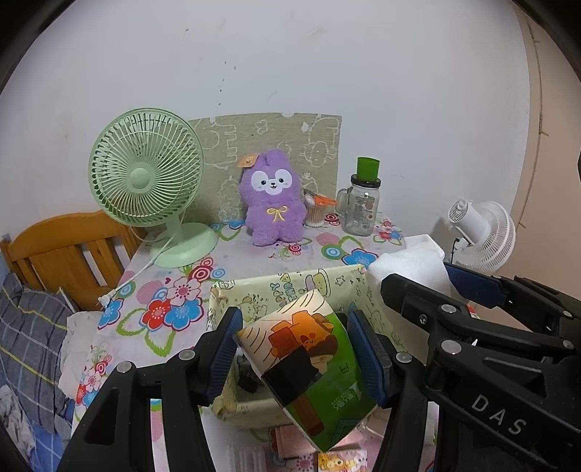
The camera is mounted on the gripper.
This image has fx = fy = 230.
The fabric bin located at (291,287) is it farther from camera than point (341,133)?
no
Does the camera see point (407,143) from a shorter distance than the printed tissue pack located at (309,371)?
no
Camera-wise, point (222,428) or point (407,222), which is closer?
point (222,428)
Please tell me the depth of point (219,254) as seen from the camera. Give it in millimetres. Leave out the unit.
476
